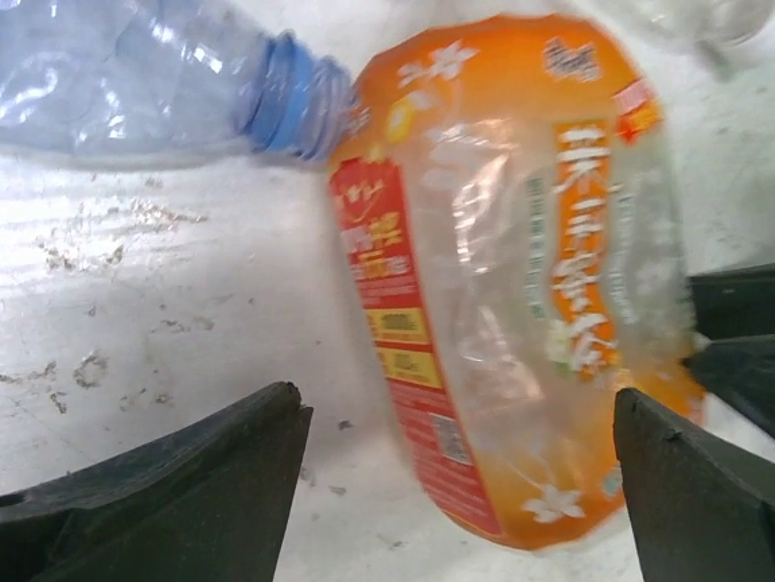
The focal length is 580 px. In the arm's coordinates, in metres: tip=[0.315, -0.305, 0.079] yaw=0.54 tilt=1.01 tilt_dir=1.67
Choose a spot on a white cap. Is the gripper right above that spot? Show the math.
White cap: pixel (750, 39)
Spot straight below the gripper: (452, 395)
Error right in the picture ~ 0.165 m
Error up in the picture ~ 0.146 m
Picture right, in the arm's axes = (cos(yaw), sin(yaw)) = (cos(0.54), sin(0.54)) = (0.858, 0.514)
Picture up, in the arm's axes = (-sin(yaw), cos(yaw)) = (-0.514, 0.858)
Move = error right * picture right + error up * picture up = 0.165 * (0.858, 0.514) + 0.146 * (-0.514, 0.858) = (0.067, 0.210) m
New position = tip + move = (0.315, -0.305) + (0.067, 0.210) = (0.382, -0.095) m
Distance to move = sqrt(0.067**2 + 0.210**2) = 0.220 m
Lined up (within 0.02 m)? 0.220 >= 0.02, so no
